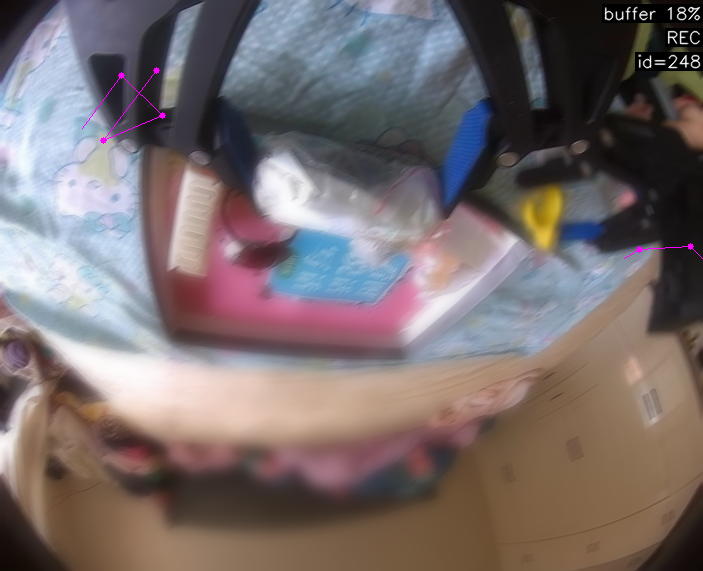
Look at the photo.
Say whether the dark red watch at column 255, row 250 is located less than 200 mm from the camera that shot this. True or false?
True

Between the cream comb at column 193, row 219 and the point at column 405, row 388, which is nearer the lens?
The cream comb at column 193, row 219

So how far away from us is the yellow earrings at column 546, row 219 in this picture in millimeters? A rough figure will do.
Approximately 153 mm

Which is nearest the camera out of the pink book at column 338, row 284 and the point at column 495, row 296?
The pink book at column 338, row 284

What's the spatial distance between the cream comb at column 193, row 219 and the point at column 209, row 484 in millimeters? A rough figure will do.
Approximately 1925 mm

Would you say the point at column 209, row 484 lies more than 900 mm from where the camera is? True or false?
True

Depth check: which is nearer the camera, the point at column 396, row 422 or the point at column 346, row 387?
The point at column 346, row 387

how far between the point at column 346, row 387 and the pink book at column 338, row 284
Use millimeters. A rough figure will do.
Approximately 336 mm

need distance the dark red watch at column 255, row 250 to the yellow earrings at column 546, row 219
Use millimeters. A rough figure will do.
Approximately 190 mm

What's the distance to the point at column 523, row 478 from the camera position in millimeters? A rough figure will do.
Approximately 1644 mm

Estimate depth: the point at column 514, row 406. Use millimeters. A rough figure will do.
Approximately 2055 mm

